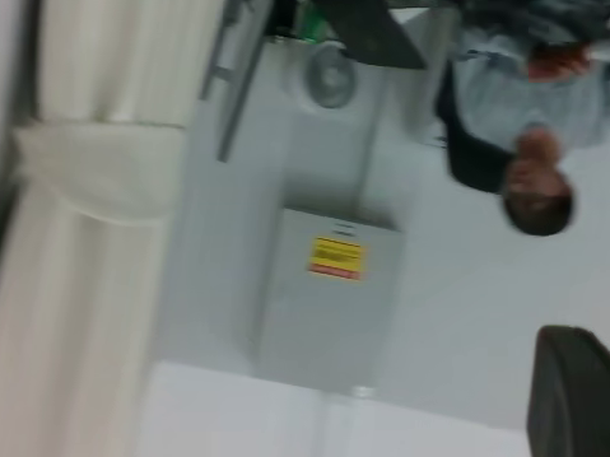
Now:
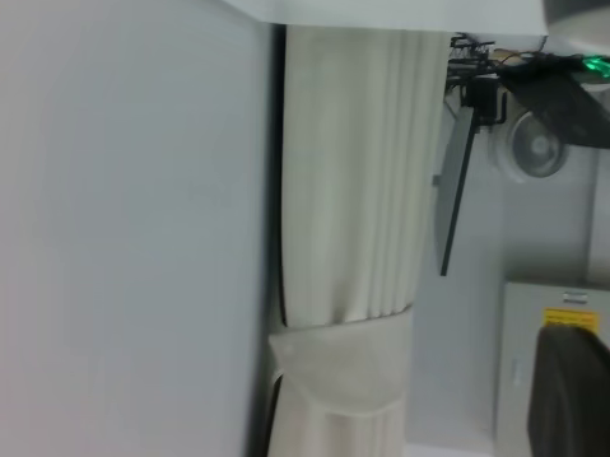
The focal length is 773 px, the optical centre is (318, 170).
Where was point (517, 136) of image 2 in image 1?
[311, 66]
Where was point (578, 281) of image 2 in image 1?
[350, 216]
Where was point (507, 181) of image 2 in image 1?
[297, 110]
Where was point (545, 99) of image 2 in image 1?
[343, 10]
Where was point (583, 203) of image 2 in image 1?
[364, 139]
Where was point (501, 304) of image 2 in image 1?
[276, 229]
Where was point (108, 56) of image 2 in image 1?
out of view
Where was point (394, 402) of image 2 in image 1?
[154, 219]
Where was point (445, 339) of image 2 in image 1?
[218, 259]
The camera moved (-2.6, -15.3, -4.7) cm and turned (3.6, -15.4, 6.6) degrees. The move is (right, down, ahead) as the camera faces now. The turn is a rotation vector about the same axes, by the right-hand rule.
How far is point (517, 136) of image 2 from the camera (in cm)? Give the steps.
Match in image 1: (311, 66)
Lens distortion: small
Without the rotation = (311, 66) rotated by (-3.6, 15.4, -6.6) degrees = (513, 102)
Shift in y = 102 − 136 = -34 px
Pixels from centre = 102 − 170 = -68 px
Depth = (focal length × move down − pixels from centre × move ahead) / shift = (773 × (-15.3) − (-68) × (-4.7)) / (-34) = (-11826.9 − 319.6) / (-34) = -12146.5 / (-34) = 357.2 cm
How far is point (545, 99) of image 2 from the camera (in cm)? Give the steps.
Match in image 1: (343, 10)
Lens distortion: small
Without the rotation = (343, 10) rotated by (-3.6, 15.4, -6.6) degrees = (539, 40)
Shift in y = 40 − 99 = -59 px
Pixels from centre = 40 − 170 = -130 px
Depth = (focal length × move down − pixels from centre × move ahead) / shift = (773 × (-15.3) − (-130) × (-4.7)) / (-59) = (-11826.9 − 611) / (-59) = -12437.9 / (-59) = 210.8 cm
